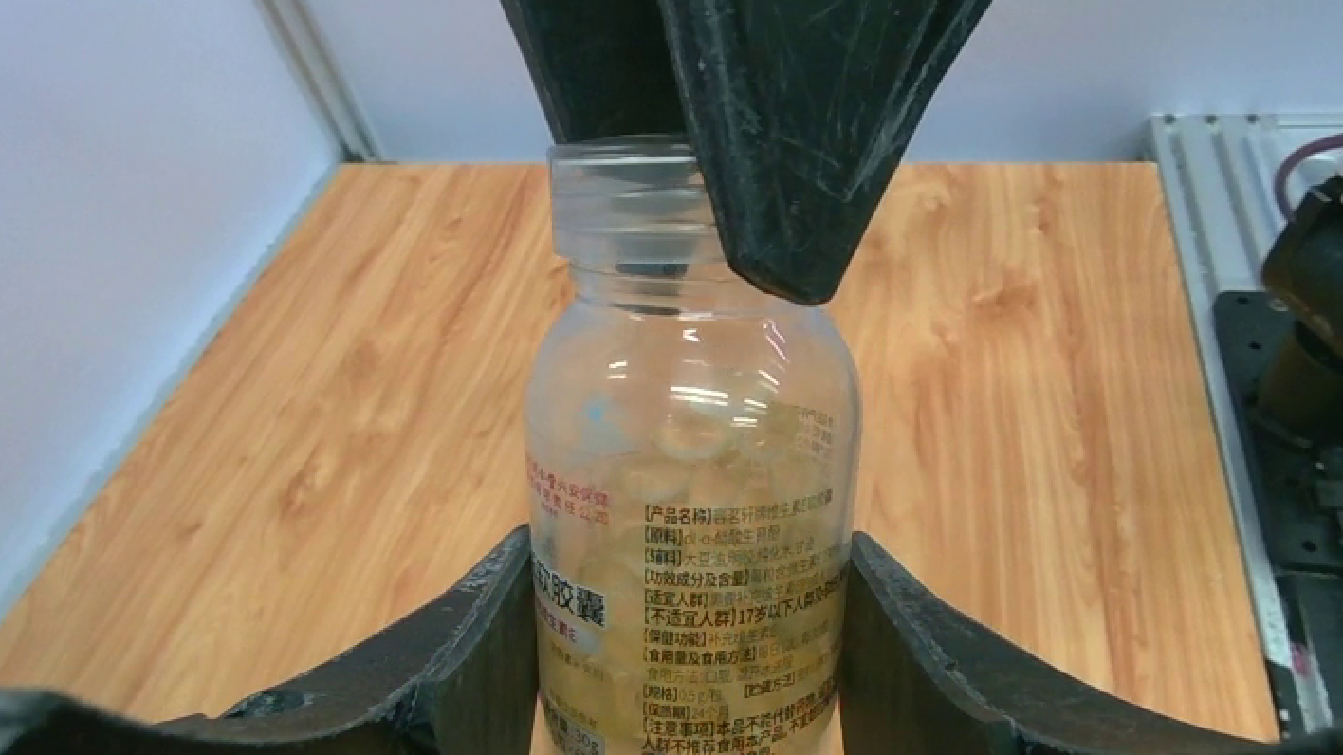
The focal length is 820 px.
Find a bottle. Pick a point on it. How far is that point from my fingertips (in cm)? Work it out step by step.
Where the fingertips would meet: pixel (695, 545), depth ~ 14.9 cm
Bottle: pixel (691, 389), depth ~ 10.3 cm
Forward = object depth - fingertip depth = 10.3 - 14.9 = -4.6 cm
Right of the fingertips ~ 0.0 cm
Down from the fingertips ~ -2.5 cm
Total distance = sqrt(forward**2 + right**2 + down**2) = sqrt((-4.6)**2 + 0.0**2 + (-2.5)**2) = 5.2 cm
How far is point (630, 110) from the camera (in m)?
0.125
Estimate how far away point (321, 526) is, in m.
0.511
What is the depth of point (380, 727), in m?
0.065
